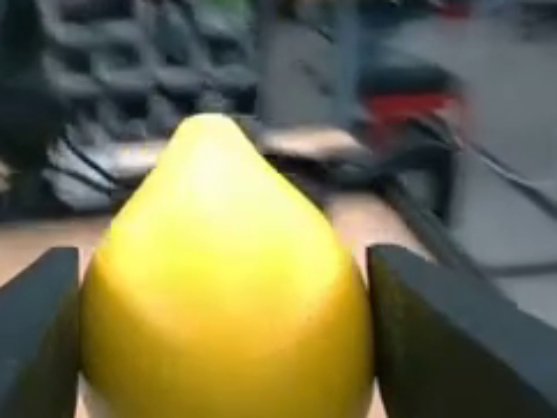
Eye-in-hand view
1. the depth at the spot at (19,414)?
The spot at (19,414) is at a depth of 66mm.
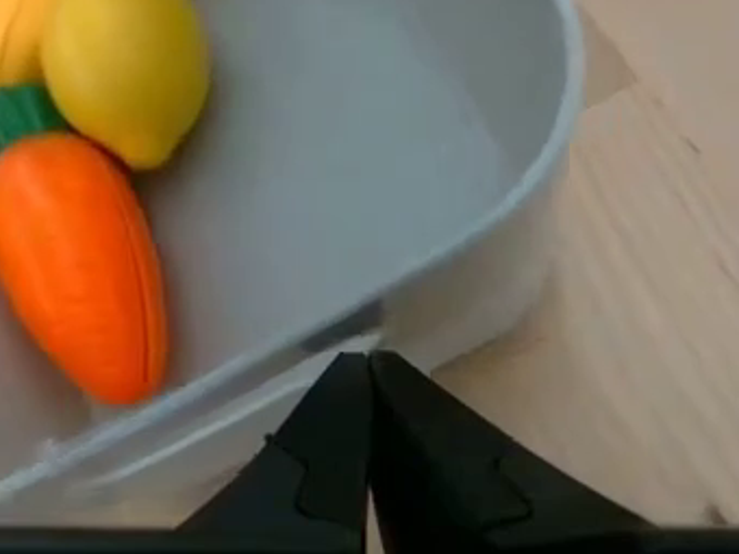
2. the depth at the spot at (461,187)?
The spot at (461,187) is at a depth of 167mm.
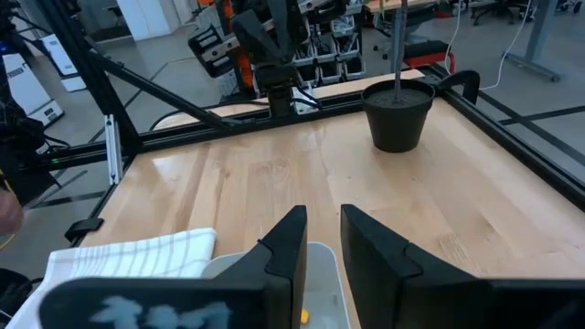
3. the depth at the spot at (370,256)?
The spot at (370,256) is at a depth of 73mm.
